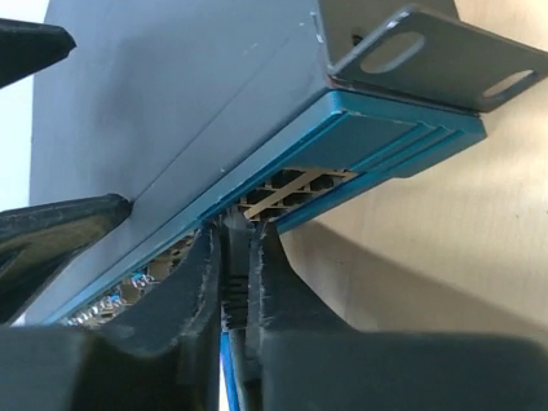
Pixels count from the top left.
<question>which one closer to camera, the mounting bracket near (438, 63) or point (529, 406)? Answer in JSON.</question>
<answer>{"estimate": "point (529, 406)"}</answer>
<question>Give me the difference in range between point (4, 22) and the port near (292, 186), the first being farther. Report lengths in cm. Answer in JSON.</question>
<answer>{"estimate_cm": 6.4}</answer>
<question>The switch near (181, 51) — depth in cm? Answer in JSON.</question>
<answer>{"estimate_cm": 15.1}</answer>
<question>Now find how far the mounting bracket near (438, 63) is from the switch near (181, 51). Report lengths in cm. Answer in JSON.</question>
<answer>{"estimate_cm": 8.6}</answer>
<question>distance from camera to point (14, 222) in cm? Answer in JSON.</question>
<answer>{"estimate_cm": 15.8}</answer>
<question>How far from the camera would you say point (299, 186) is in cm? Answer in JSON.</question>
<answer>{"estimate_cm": 13.5}</answer>
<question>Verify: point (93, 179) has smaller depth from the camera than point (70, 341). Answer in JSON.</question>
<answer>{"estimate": false}</answer>
